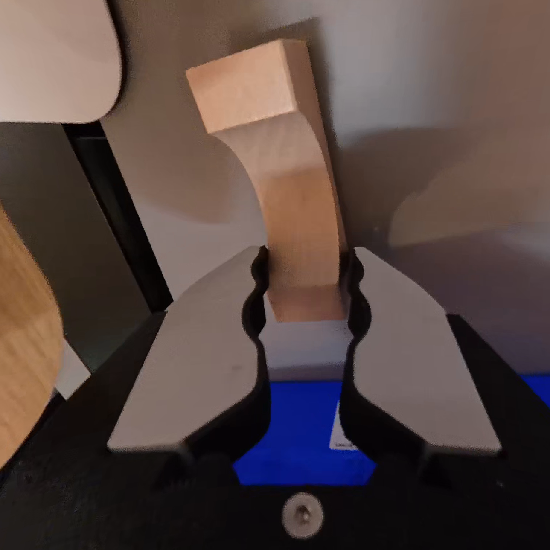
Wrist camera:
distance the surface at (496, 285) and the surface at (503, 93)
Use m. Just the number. 0.076
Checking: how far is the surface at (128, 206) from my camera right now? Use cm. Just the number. 18.4
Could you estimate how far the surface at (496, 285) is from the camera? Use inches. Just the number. 5.5
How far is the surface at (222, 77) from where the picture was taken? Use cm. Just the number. 9.6
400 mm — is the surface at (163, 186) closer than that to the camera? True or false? True
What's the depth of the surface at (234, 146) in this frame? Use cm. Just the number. 11.7
